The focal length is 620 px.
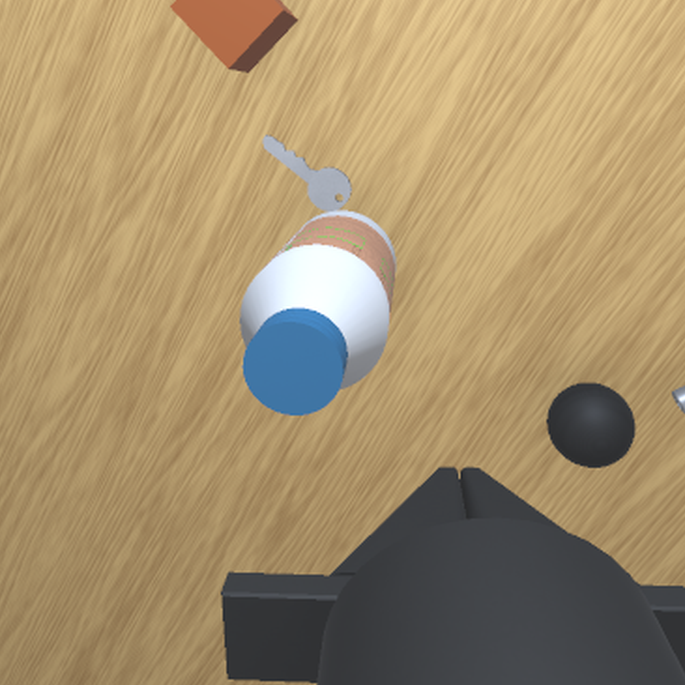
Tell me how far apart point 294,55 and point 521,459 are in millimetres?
231

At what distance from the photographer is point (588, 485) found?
1.092 ft

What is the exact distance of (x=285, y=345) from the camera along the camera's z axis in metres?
0.18

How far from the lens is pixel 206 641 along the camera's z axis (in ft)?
1.31

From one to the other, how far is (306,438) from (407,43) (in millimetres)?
204

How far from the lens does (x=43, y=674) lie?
16.71 inches

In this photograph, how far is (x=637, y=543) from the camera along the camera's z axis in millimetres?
342

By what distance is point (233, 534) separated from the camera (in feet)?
1.21

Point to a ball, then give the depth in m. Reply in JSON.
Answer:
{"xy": [590, 425], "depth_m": 0.280}

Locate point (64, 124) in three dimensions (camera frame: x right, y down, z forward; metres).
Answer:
(-0.132, -0.104, 0.294)

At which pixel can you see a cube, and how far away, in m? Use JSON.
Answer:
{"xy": [233, 12], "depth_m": 0.238}

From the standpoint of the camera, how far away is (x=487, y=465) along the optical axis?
0.34 meters

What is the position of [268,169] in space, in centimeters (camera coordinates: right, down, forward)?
(-3.5, -8.2, 29.1)

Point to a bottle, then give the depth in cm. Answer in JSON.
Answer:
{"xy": [319, 313], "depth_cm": 19.2}

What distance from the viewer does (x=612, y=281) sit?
29.2cm

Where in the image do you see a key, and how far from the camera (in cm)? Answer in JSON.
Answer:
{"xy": [317, 180], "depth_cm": 28.7}
